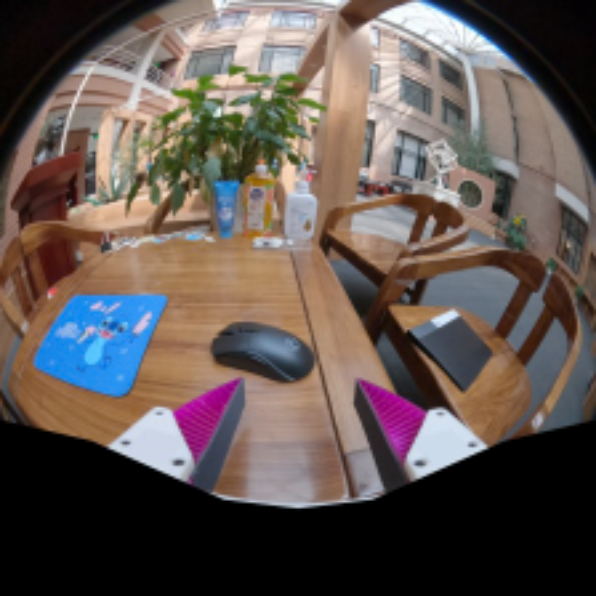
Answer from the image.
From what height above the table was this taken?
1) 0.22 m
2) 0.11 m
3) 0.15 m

1) 0.22 m

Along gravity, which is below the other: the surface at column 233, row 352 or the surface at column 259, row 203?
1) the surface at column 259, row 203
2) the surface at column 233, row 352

2) the surface at column 233, row 352

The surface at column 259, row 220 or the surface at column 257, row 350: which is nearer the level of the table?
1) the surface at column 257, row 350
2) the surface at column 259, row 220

1) the surface at column 257, row 350

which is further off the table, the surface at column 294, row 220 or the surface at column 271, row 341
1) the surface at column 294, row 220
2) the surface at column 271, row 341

1) the surface at column 294, row 220

